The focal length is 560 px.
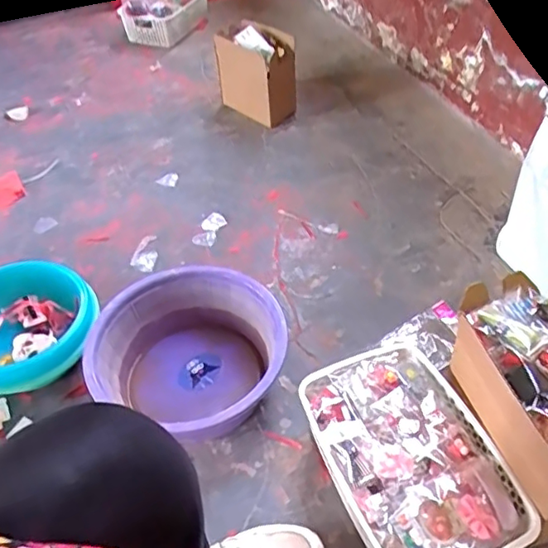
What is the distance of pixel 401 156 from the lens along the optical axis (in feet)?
4.210

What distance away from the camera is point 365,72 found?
153.4 centimetres

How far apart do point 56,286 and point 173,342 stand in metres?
0.224

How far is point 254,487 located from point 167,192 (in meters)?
0.695

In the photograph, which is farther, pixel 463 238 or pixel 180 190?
pixel 180 190

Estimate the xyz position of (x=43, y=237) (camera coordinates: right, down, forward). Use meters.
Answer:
(-0.485, -0.077, 1.183)

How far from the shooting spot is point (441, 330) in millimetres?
936

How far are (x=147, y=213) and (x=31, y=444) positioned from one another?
0.936 m

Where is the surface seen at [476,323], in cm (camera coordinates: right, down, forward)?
(25.2, 6.1, 70.0)

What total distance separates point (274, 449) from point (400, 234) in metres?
0.508

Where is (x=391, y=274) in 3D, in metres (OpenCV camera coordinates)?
(0.218, 0.001, 1.041)

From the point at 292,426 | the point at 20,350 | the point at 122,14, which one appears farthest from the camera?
the point at 122,14

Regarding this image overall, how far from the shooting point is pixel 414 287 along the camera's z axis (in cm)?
101.2

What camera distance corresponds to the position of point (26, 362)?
0.847 m

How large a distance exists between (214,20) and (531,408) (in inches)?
59.70

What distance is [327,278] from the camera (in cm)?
104.7

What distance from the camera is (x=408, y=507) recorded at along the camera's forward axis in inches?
25.75

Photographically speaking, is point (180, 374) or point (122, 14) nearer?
point (180, 374)

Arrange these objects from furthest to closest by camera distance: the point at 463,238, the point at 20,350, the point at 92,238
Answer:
the point at 92,238 > the point at 463,238 > the point at 20,350

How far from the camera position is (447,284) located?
101.4cm

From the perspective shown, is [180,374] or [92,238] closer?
[180,374]

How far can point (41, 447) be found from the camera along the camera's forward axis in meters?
0.318

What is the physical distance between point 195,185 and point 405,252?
0.477m
